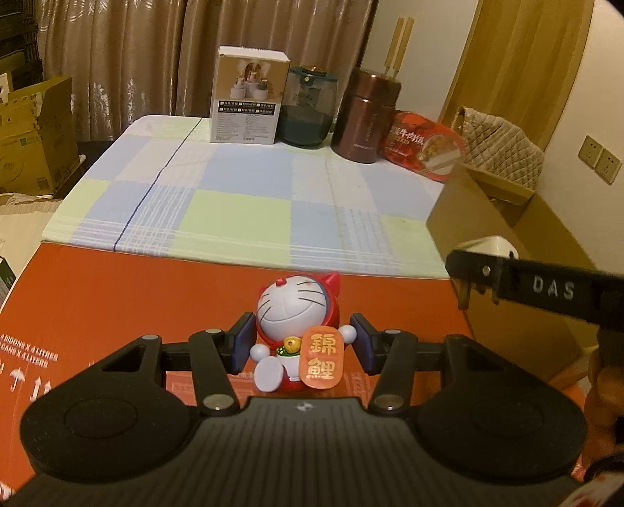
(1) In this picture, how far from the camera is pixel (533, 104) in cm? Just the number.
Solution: 61.8
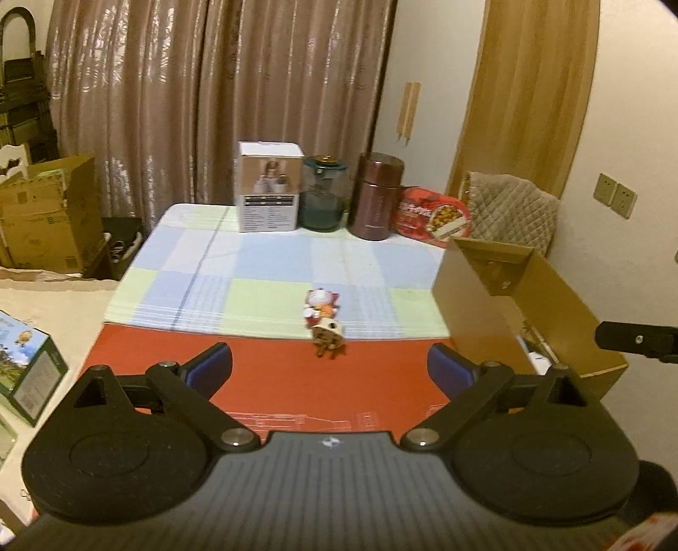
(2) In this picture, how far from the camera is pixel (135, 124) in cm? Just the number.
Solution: 127.9
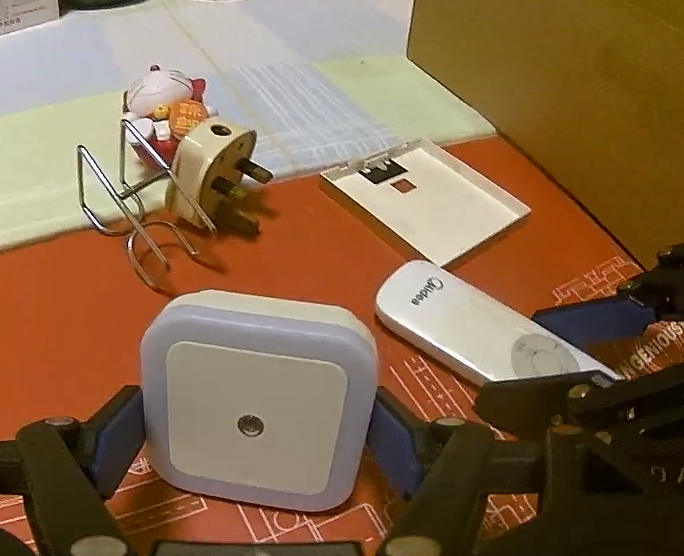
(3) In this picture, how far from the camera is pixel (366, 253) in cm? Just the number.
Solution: 26.0
